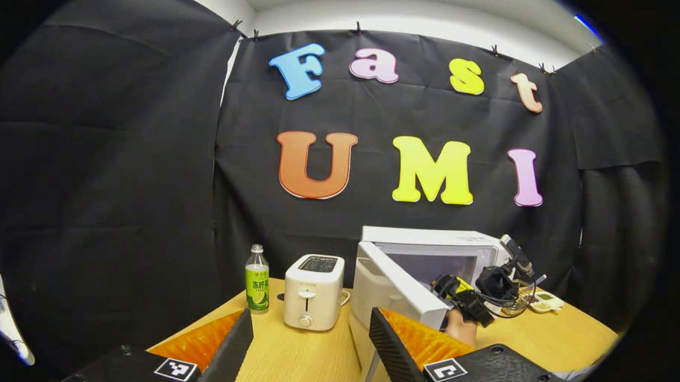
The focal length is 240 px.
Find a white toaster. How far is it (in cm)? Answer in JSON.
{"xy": [313, 275], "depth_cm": 48.5}
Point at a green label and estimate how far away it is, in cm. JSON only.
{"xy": [257, 276], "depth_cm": 51.5}
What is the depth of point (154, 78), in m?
0.563
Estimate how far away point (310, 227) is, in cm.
87.5
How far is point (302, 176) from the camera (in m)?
0.890
